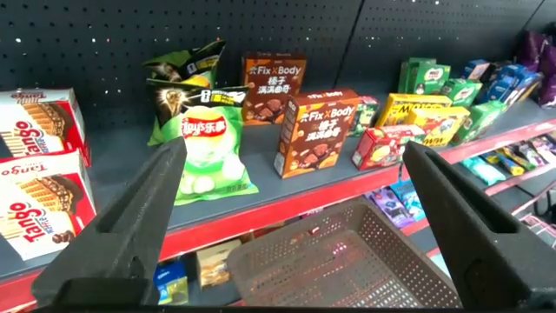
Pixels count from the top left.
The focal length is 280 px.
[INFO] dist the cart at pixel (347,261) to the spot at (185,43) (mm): 577
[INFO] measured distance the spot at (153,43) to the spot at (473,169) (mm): 1550
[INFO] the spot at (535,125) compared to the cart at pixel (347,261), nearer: cart at pixel (347,261)
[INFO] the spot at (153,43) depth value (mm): 541
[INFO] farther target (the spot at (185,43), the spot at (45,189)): spot at (185,43)
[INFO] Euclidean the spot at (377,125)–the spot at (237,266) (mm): 505
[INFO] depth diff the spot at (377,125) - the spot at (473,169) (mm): -678
